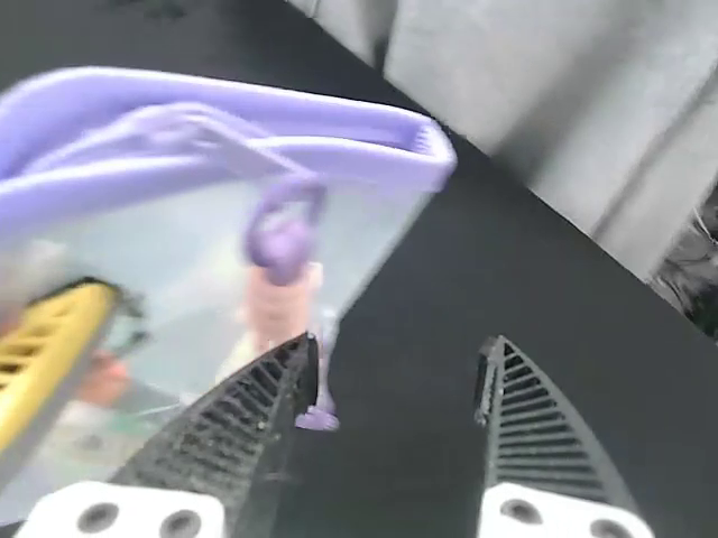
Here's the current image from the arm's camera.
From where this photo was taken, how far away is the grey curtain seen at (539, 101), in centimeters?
It's about 51.9 cm away.
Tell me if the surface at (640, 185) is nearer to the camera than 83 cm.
Yes
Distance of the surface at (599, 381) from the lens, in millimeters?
416 mm.
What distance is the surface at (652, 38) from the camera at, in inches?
17.3 in or so.
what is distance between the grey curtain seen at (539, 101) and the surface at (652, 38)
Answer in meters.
Roughly 0.110 m.
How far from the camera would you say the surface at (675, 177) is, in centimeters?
I'd say 52.0 cm.
